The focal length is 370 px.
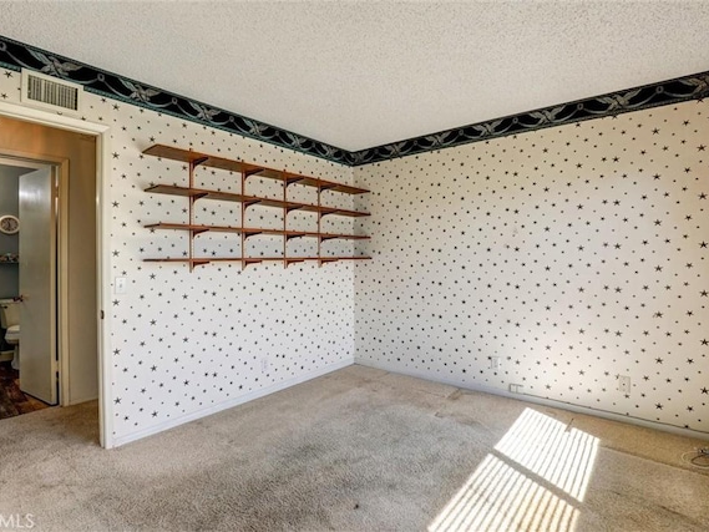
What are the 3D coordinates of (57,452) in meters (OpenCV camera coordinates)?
(-1.93, 1.21, 2.35)

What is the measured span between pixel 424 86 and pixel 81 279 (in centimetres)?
341

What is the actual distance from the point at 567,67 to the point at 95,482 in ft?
12.5

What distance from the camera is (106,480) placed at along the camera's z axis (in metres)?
2.06

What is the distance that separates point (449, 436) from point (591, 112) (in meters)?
2.69

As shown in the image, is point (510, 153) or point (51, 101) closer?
point (51, 101)

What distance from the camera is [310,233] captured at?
370 centimetres

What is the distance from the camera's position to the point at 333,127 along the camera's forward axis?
3537 millimetres

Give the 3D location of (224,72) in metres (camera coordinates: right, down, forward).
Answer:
(-0.86, -1.28, 2.44)

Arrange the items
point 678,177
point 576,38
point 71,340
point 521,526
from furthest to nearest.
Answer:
point 71,340, point 678,177, point 576,38, point 521,526

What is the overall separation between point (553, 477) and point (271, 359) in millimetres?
2382

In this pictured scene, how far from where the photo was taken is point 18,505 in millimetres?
1830

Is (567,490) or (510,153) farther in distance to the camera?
(510,153)

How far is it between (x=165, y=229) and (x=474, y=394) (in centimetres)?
300

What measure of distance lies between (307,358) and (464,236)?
2.02 metres

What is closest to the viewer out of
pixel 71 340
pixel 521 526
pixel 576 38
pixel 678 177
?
pixel 521 526

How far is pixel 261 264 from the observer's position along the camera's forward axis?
3.45 metres

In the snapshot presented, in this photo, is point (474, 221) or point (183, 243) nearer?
point (183, 243)

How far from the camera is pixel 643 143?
9.19 feet

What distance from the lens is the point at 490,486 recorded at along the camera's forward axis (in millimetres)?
2098

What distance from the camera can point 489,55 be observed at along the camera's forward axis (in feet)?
7.53

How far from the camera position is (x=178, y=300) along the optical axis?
281 centimetres

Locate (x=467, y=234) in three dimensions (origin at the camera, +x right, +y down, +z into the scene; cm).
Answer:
(108, -30, 361)
